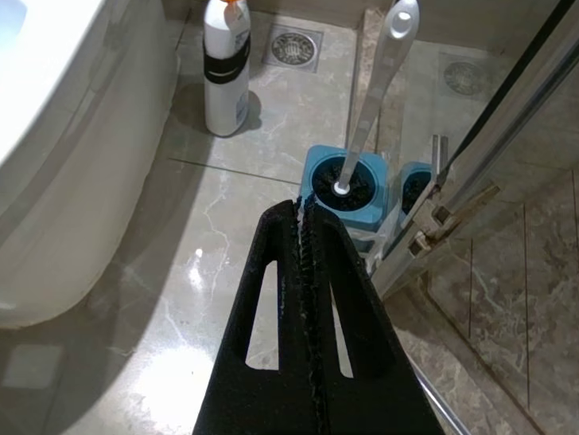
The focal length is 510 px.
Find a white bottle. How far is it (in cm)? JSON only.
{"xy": [224, 55], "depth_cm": 69.1}
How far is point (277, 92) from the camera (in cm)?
90.4
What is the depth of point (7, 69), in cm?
38.4
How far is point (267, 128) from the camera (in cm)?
86.9
